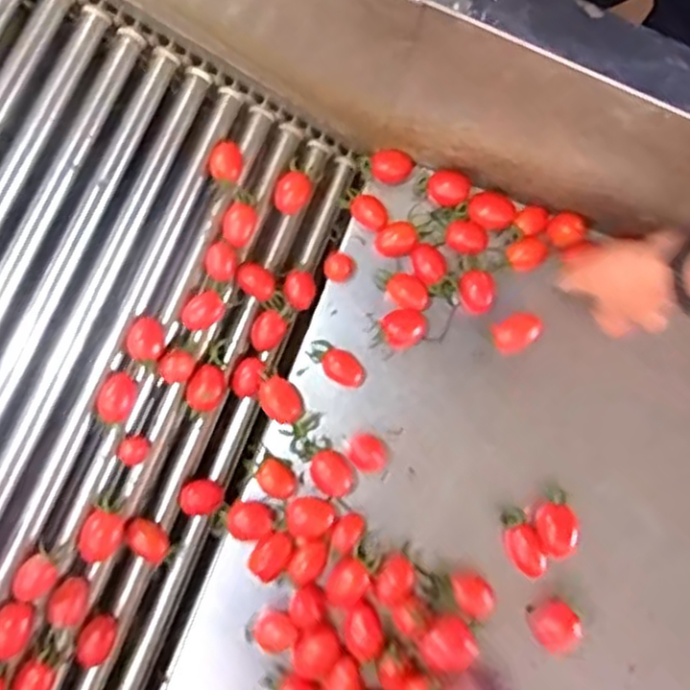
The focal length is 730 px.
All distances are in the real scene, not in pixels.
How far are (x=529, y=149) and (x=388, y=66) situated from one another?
0.410 ft

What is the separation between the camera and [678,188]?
494 mm

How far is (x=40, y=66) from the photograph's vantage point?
50.1 centimetres

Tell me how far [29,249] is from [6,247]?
0.053ft

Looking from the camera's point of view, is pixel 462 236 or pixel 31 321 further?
pixel 462 236

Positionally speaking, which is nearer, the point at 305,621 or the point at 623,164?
the point at 623,164

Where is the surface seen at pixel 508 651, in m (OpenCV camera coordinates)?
(0.115, 0.213, 0.604)

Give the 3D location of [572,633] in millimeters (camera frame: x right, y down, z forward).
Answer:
(158, 196, 590)

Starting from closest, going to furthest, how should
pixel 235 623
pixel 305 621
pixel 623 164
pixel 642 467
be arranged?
pixel 623 164 → pixel 305 621 → pixel 642 467 → pixel 235 623

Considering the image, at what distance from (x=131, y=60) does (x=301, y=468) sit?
0.347m

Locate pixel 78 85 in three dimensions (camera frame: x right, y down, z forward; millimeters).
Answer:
(-203, -196, 517)

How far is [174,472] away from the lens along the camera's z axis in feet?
1.998

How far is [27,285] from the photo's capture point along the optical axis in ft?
1.735

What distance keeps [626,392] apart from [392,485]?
206mm

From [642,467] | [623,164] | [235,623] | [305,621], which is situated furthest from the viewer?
[235,623]

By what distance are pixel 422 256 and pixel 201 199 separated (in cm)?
18.7

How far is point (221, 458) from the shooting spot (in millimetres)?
621

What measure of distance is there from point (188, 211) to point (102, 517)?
236mm

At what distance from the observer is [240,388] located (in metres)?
0.611

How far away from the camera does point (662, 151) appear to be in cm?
45.6

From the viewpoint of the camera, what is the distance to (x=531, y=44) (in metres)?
0.393

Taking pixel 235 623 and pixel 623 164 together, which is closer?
pixel 623 164

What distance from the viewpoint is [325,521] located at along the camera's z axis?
59.2 cm
